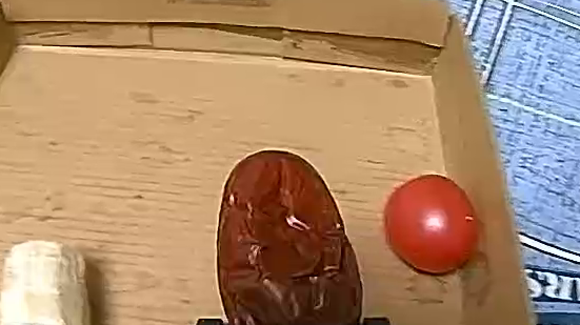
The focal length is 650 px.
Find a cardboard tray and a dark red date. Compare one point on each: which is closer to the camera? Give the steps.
Cardboard tray: at (85, 110), depth ≈ 25.6 cm
Dark red date: at (290, 281), depth ≈ 11.0 cm
Depths: 11.0 < 25.6
Answer: dark red date
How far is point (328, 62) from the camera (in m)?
0.283
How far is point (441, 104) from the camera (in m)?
0.265
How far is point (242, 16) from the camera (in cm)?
26.8
